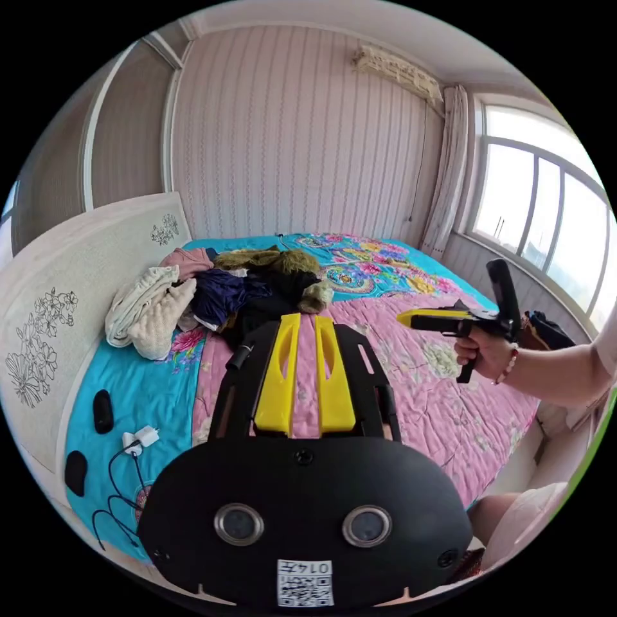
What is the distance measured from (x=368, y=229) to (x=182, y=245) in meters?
1.958

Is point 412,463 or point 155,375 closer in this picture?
point 412,463

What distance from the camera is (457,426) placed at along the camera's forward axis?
0.364 meters

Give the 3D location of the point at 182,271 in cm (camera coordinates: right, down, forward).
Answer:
(-61.2, -20.3, 71.2)

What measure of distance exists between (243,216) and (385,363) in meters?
1.744

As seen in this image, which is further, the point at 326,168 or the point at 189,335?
the point at 326,168

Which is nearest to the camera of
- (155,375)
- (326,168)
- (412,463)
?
(412,463)

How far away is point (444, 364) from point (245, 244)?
1.581 meters

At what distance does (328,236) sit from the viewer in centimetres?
176.6

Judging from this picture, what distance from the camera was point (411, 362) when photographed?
568 mm

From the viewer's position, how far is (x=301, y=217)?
1689 millimetres

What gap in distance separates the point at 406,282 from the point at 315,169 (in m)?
1.363

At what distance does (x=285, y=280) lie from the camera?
75.9cm

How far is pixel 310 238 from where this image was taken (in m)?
1.663

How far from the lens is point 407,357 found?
591 mm

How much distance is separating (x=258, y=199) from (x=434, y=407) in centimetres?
194.5

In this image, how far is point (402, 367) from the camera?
21.65 inches

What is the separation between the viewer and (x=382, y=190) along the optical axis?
5.399ft

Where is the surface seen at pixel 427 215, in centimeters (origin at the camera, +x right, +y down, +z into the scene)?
(155.2, -132.3, 191.2)

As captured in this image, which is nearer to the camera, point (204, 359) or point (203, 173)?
point (204, 359)

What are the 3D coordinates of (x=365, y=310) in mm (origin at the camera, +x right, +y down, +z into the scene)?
(238, -20, 785)

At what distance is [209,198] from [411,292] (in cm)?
187.2

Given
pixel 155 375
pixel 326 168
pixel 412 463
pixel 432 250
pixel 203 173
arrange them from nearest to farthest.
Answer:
pixel 412 463 → pixel 155 375 → pixel 203 173 → pixel 326 168 → pixel 432 250
